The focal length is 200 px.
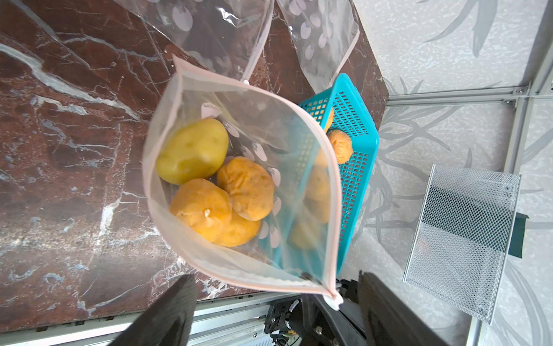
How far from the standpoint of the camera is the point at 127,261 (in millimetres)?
253

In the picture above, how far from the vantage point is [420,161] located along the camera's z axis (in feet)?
2.373

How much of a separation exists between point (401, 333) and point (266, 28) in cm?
36.7

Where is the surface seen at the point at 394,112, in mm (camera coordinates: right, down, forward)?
(500, -239, 830)

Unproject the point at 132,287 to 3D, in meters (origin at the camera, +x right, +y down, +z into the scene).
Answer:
(-0.190, 0.141, 0.261)

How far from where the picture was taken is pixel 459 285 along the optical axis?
0.530 meters

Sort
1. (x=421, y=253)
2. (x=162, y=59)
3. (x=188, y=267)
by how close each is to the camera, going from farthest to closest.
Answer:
1. (x=421, y=253)
2. (x=188, y=267)
3. (x=162, y=59)

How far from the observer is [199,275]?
331 mm

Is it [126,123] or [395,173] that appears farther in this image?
[395,173]

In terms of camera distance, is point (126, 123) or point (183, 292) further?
point (126, 123)

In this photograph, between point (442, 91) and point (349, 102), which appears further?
point (442, 91)

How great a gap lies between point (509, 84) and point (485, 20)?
0.261 meters

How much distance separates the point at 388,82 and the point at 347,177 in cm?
48.2

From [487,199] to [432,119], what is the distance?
330mm

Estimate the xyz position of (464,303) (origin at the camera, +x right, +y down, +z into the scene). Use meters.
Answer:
(0.496, 0.322, 0.519)

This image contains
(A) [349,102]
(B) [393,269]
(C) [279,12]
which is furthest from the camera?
(B) [393,269]

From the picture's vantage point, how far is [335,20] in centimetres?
45.1

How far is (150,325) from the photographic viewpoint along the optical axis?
0.066 meters

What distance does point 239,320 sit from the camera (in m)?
0.407

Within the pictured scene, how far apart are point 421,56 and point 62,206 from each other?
0.878 meters

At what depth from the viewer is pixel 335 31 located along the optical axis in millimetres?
460

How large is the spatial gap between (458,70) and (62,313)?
3.304 ft

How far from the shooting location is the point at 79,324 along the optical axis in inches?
9.02
